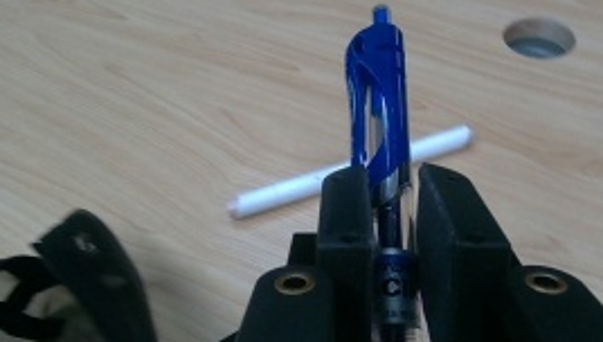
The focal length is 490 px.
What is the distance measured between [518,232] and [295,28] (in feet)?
0.779

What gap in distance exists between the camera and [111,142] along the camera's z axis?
33.4 centimetres

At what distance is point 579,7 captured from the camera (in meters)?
0.357

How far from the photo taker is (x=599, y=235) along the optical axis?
0.766 ft

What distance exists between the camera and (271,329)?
0.063 meters

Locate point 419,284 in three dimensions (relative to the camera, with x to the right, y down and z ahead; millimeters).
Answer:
(23, 22, 93)

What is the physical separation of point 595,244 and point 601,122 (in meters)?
0.090

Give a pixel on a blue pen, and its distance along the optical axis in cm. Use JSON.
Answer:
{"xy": [381, 97], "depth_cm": 11.4}

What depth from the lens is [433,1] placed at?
0.390m

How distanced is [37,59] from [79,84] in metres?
0.062

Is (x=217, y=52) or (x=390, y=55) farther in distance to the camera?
(x=217, y=52)

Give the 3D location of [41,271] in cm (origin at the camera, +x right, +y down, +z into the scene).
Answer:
(-11.7, 4.6, 23.1)

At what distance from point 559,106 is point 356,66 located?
22.6 cm

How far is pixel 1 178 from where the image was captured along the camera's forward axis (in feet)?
1.073

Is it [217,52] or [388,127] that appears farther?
[217,52]

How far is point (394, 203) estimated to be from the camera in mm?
104

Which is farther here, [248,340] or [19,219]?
[19,219]

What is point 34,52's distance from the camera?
1.381ft
